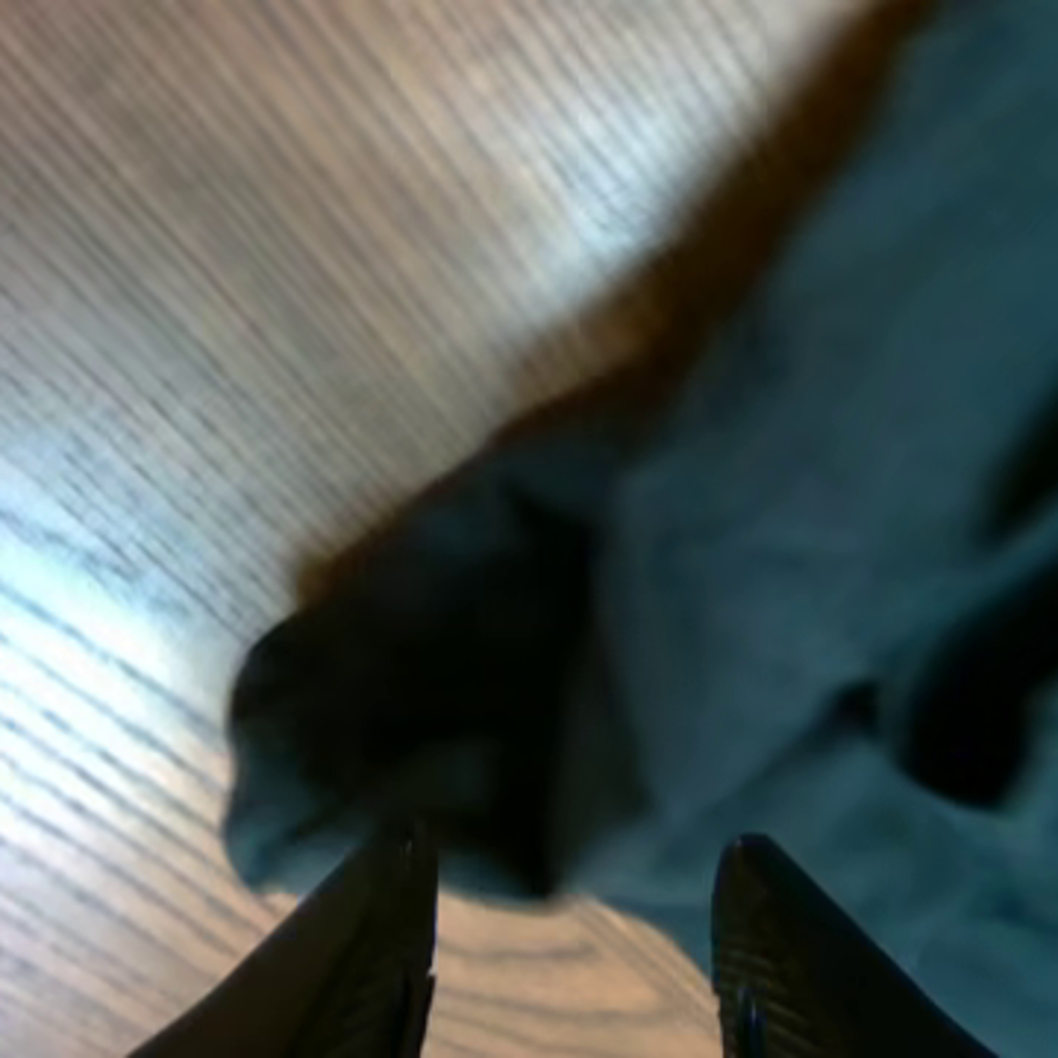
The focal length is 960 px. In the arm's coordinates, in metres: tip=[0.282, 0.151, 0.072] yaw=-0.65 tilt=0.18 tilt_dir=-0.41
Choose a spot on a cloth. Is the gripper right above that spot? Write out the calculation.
Cloth: pixel (1021, 603)
Where the gripper would land: (496, 539)
Error right in the image ≈ 0.100 m
Error up in the image ≈ -0.017 m
Image right, in the arm's axes = (cos(yaw), sin(yaw)) = (cos(-0.65), sin(-0.65)) = (0.796, -0.605)
Image up, in the arm's axes = (-sin(yaw), cos(yaw)) = (0.605, 0.796)
Move = error right × image right + error up × image up = 0.100 × (0.796, -0.605) + (-0.017) × (0.605, 0.796) = (0.069, -0.074) m
New position = tip + move = (0.282, 0.151) + (0.069, -0.074) = (0.351, 0.077) m
Distance to move = √(0.069² + (-0.074)²) = 0.101 m
Lined up (within 0.02 m)? 0.101 ≥ 0.02, so no
